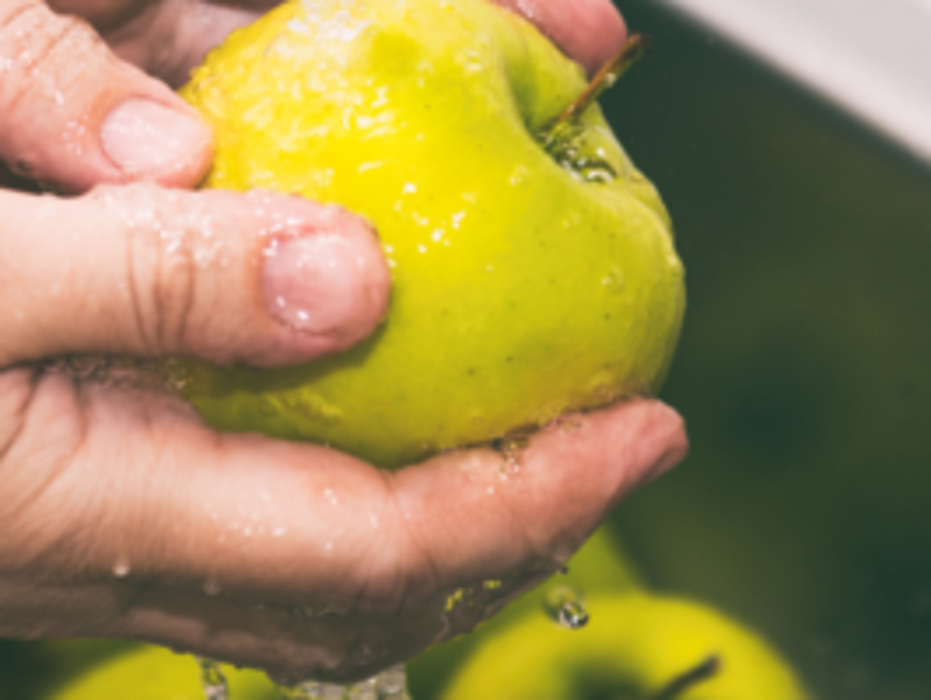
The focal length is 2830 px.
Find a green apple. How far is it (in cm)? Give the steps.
Location: (449, 222)
Edge pixels: (295, 1), (561, 414)
Size in the image = sqrt((561 - 295)**2 + (414 - 1)**2) = 491 px
True size ~ 6.6 cm
Distance = focal length * true size / size in the image = 2830 * 6.6 / 491 = 38.0 cm
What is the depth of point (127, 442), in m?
0.380
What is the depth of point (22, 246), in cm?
36.0
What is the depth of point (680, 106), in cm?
48.8
